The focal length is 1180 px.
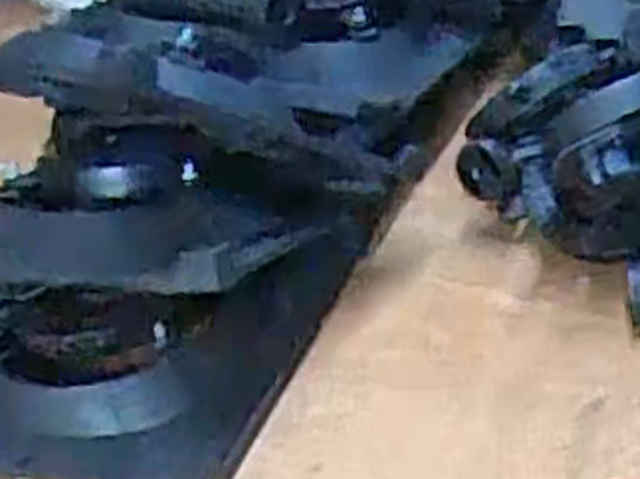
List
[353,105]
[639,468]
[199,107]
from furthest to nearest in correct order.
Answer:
[353,105] → [199,107] → [639,468]

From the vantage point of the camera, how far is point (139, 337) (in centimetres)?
85.8

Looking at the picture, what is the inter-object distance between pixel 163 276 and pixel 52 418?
0.149 metres

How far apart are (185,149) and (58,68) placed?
0.104m

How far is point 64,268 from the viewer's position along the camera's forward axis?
78.5 cm

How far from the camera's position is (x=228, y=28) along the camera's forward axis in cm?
86.4

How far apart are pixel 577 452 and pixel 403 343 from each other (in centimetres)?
17.0

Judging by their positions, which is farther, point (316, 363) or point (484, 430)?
point (316, 363)

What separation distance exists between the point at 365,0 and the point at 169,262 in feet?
1.258

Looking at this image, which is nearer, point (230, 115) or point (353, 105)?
point (230, 115)

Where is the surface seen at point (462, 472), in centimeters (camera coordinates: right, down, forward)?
(9.3, 15.2, 76.8)

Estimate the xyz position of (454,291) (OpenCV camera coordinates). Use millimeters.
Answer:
(104, 41, 913)

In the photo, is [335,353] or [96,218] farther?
[335,353]

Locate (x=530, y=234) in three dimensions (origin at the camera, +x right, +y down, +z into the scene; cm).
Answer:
(17.1, -0.4, 95.6)

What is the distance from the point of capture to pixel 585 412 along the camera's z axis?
0.791 m

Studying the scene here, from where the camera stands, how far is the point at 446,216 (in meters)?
1.001

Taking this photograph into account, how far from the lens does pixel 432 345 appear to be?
2.876ft

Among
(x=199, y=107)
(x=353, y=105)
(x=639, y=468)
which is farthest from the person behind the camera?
(x=353, y=105)

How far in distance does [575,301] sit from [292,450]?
246 millimetres

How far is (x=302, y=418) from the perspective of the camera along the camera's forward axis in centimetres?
82.8

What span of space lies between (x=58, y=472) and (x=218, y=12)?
13.25 inches

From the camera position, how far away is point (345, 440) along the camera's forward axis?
803mm

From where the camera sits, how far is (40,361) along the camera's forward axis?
0.870 meters
